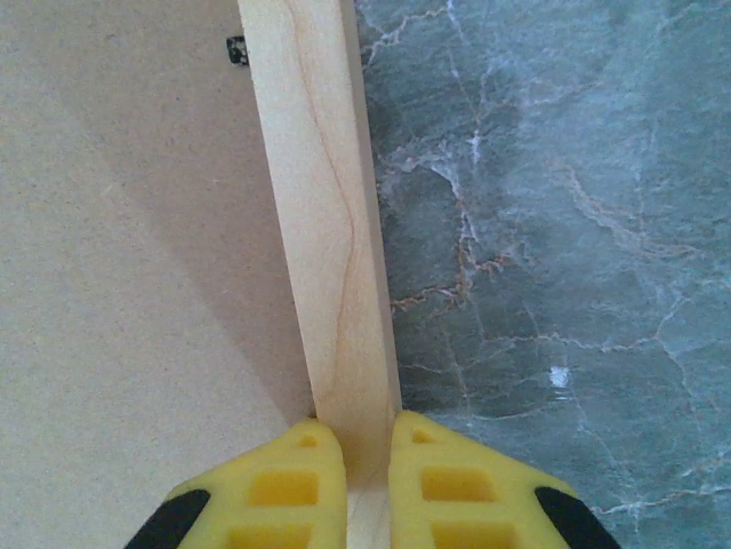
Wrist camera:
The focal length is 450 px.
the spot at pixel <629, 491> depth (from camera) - 10 centimetres.
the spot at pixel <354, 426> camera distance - 9 centimetres.
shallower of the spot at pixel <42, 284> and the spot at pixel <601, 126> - The spot at pixel <601, 126>.
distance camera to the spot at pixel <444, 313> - 9 centimetres.
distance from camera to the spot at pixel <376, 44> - 8 centimetres.
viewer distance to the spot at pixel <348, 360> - 8 centimetres.
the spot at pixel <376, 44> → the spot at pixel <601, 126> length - 4 centimetres.
